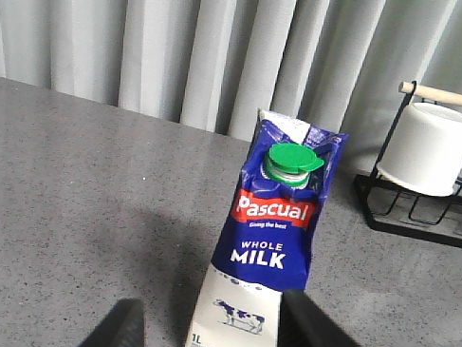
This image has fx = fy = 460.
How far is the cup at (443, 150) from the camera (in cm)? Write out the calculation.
True size: about 10.0 cm
Edges: (424, 193), (461, 113)
Size in the image = sqrt((461 - 424)^2 + (193 - 113)^2) = 88 px
Distance from the camera = focal length * true size / size in the image = 460 * 10.0 / 88 = 52.3 cm
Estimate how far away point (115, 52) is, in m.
0.73
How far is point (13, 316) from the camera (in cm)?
38.4
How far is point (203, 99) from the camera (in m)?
0.74
